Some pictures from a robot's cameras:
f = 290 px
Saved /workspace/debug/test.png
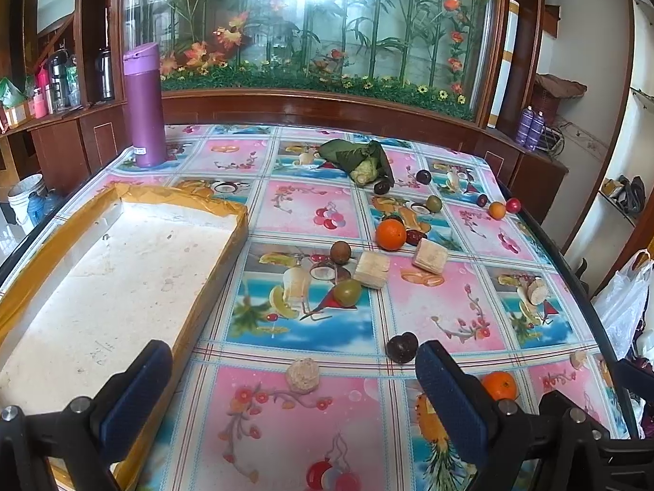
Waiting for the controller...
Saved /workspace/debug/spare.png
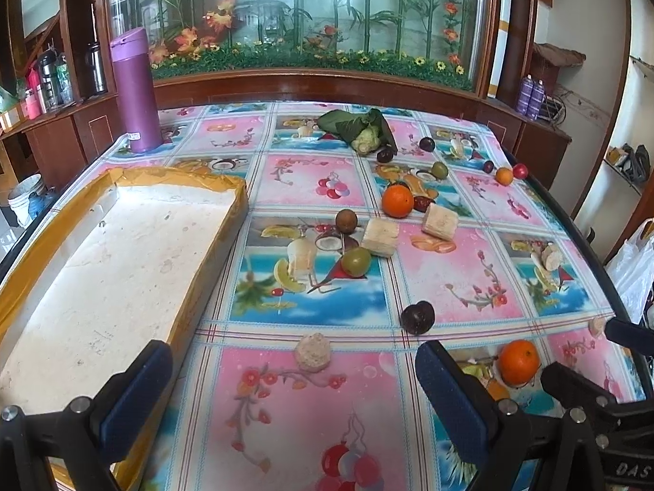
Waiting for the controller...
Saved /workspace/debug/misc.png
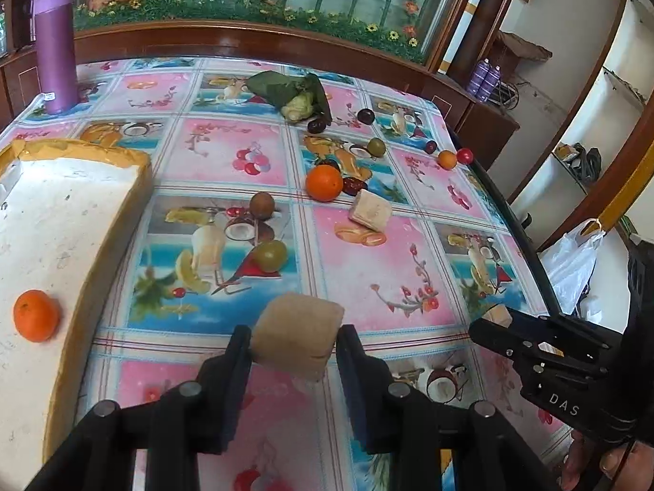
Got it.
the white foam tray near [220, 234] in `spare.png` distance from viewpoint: 0.23 m.
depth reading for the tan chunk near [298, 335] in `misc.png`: 0.11 m.
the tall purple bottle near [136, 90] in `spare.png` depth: 0.37 m.
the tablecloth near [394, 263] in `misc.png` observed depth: 0.26 m.
